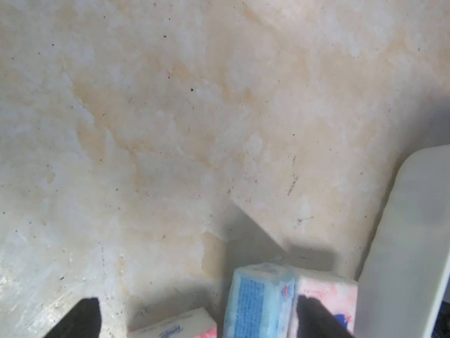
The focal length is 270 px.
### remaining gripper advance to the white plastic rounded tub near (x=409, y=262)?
Something like 0.073m.

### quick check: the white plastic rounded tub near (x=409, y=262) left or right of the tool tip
Pretty sure it's right.

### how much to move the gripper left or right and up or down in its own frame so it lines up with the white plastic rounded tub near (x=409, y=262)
You'd move 0.143m to the right and 0.054m down.

